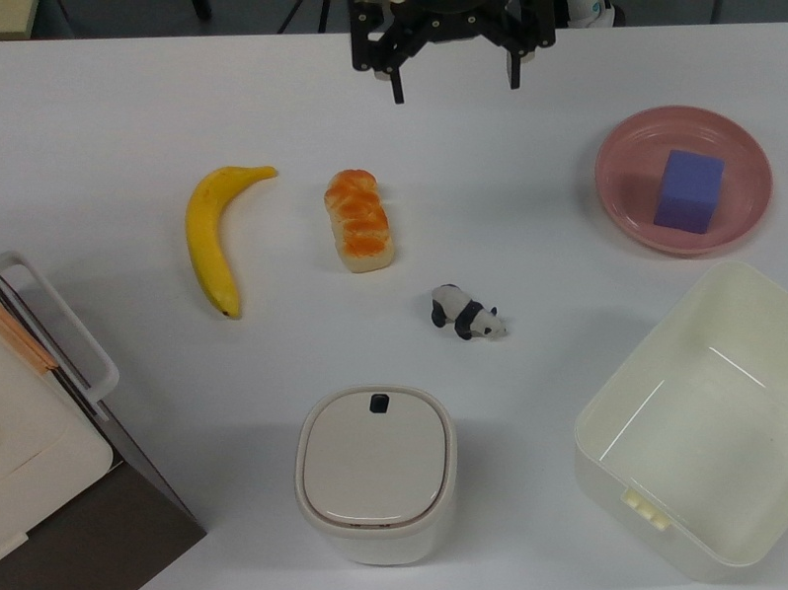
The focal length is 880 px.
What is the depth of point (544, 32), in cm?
64.5
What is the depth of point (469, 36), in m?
0.64
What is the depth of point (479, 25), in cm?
61.7
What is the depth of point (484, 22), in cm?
61.6
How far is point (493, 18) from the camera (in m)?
0.62
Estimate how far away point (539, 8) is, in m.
0.62
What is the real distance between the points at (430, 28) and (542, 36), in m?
0.09
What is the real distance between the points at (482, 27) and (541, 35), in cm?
5.1
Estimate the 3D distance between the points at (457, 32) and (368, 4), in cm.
6.6
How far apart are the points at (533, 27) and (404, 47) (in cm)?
10.1
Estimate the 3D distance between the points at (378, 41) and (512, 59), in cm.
10.1
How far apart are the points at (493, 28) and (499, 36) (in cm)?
1.1
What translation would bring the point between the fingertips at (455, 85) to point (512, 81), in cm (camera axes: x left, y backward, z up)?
-4.6, 0.4, 0.2
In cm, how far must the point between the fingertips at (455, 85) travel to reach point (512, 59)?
5.5
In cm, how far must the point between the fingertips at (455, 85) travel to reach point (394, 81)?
5.5
